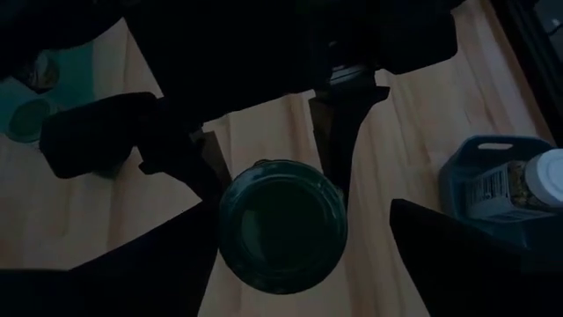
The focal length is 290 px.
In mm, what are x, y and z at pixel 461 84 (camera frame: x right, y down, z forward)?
(231, -99, 370)

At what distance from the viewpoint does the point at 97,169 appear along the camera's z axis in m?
0.127

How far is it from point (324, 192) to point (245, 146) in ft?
0.843

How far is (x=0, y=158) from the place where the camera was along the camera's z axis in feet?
1.128

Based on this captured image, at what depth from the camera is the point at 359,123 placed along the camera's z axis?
146 millimetres

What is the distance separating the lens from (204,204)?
0.099 m

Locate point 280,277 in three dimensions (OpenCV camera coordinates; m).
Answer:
(-0.001, 0.040, 0.097)

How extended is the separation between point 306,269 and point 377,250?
0.768ft

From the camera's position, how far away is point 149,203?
1.059 feet

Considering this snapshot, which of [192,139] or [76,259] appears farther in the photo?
[76,259]

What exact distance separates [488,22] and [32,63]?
22.66 inches

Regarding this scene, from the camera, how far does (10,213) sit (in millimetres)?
322

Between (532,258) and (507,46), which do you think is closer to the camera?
(532,258)

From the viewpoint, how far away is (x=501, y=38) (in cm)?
39.5

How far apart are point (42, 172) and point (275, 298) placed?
30.9 cm

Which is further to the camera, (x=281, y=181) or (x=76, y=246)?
(x=76, y=246)

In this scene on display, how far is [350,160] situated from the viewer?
0.157 m
